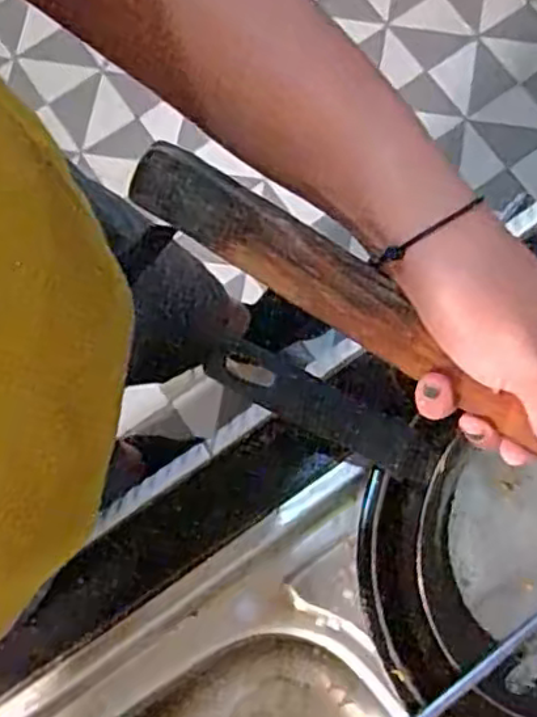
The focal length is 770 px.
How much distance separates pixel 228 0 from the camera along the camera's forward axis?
29.4 cm

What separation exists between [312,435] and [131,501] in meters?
0.137

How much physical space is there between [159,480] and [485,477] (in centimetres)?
22.9

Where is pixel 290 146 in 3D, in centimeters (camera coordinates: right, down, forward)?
(0.9, -8.1, 30.4)

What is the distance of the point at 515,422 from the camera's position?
0.336 m

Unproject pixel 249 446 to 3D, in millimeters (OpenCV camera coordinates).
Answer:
(-13, 64, 558)

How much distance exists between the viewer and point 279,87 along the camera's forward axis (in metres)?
0.294

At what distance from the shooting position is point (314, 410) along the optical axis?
55.0 centimetres

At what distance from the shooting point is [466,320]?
0.287 meters

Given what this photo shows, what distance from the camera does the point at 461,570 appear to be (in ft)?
1.668

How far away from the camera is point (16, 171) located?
300mm

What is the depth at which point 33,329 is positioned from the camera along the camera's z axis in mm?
348

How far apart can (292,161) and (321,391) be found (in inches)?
10.36

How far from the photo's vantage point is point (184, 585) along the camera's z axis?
1.736ft

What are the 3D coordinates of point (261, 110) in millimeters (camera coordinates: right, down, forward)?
(-2, -93, 299)

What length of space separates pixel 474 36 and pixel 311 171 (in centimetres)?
146.2

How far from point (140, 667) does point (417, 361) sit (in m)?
0.332
